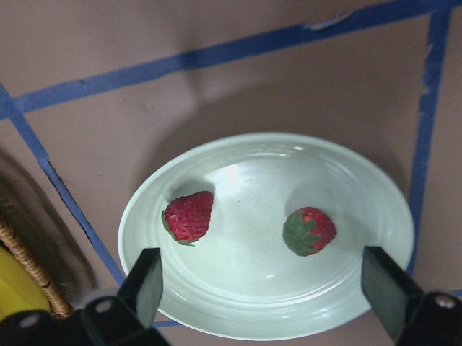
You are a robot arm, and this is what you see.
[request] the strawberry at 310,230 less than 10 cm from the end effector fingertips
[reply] Yes
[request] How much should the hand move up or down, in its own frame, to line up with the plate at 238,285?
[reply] Down 7.6 cm
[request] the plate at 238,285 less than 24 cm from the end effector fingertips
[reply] Yes
